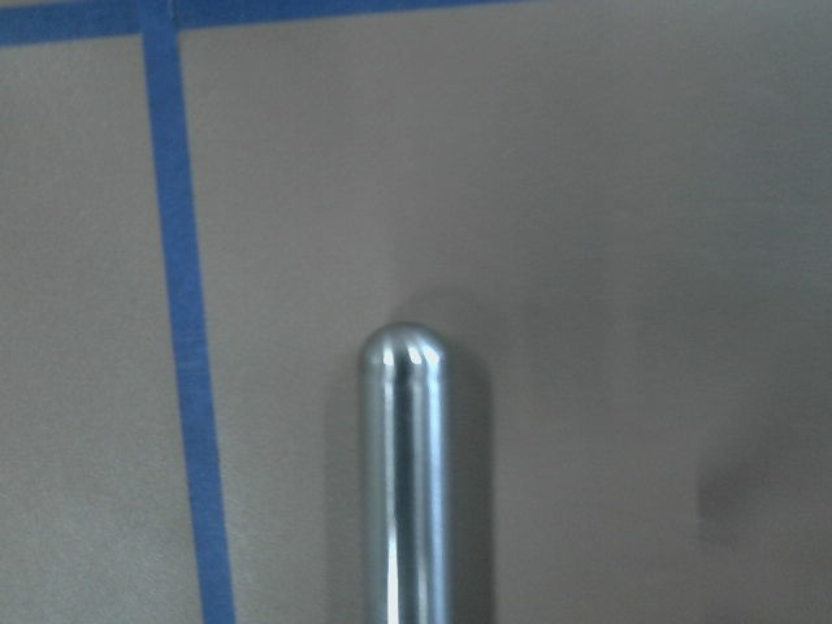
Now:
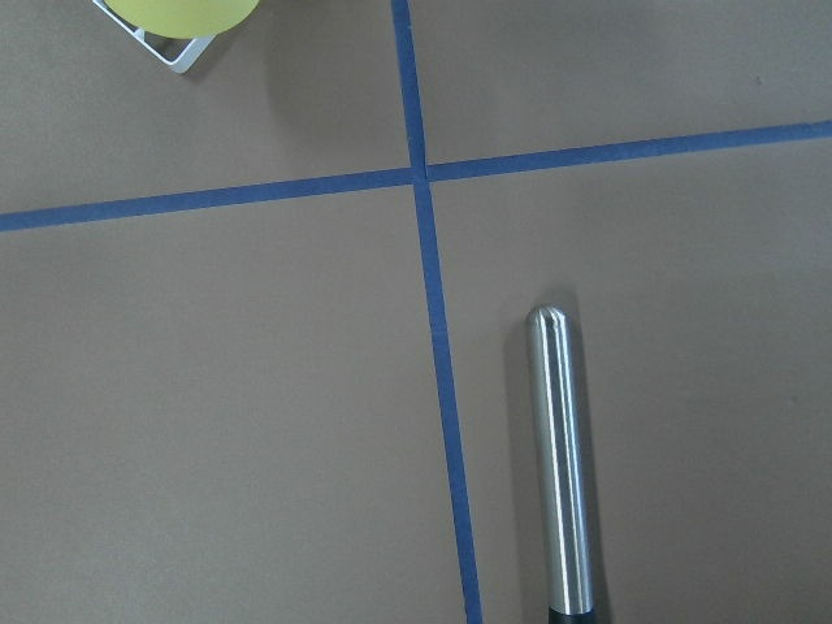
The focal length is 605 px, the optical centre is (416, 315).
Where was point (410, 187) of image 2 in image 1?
[136, 43]
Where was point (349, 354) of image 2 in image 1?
[18, 391]
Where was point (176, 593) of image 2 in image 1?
out of view
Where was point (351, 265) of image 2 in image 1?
[18, 212]
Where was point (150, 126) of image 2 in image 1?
out of view
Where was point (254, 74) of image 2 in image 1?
out of view
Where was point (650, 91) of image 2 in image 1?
out of view
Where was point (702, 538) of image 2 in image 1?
out of view
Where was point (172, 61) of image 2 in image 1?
out of view
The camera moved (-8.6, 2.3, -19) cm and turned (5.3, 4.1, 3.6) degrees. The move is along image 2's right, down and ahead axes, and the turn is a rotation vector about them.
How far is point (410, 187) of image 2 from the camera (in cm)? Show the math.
In image 1: (136, 43)
Lens distortion: small
With the camera's turn undone = (136, 43) rotated by (-5.3, -4.1, -3.6) degrees = (78, 118)
Disparity in x = 78 - 410 = -332 px
Pixels from centre = 78 - 416 = -338 px
Depth = (focal length * move right - pixels from centre * move ahead) / disparity = (605 * (-8.6) - (-338) * (-19)) / (-332) = (-5203 - 6422) / (-332) = -11625 / (-332) = 35.0 cm
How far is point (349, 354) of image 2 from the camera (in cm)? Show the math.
In image 1: (18, 391)
Lens distortion: small
With the camera's turn undone = (18, 391) rotated by (-5.3, -4.1, -3.6) degrees = (-48, 483)
Disparity in x = -48 - 349 = -397 px
Pixels from centre = -48 - 416 = -464 px
Depth = (focal length * move right - pixels from centre * move ahead) / disparity = (605 * (-8.6) - (-464) * (-19)) / (-397) = (-5203 - 8816) / (-397) = -14019 / (-397) = 35.3 cm
